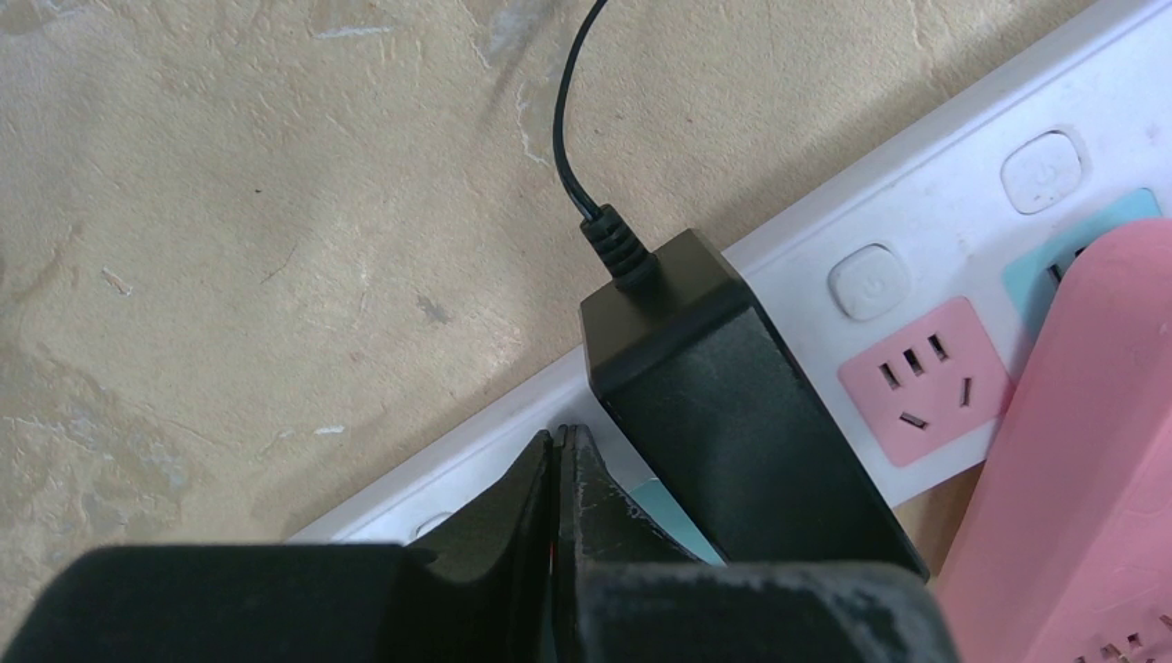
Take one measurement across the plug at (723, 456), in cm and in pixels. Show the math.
Real size ≈ 2.8 cm
Opposite edges: (670, 492), (816, 395)
Apparent size = √((816 − 670)² + (492 − 395)²) = 175 px
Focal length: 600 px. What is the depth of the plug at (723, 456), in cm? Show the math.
Distance = focal length × real size / apparent size = 600 × 2.8 / 175 = 9.6 cm
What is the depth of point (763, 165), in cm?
15.4
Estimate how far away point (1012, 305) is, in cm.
13.4
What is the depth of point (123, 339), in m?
0.176
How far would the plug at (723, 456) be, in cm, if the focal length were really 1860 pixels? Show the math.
Distance = focal length × real size / apparent size = 1860 × 2.8 / 175 = 29.8 cm
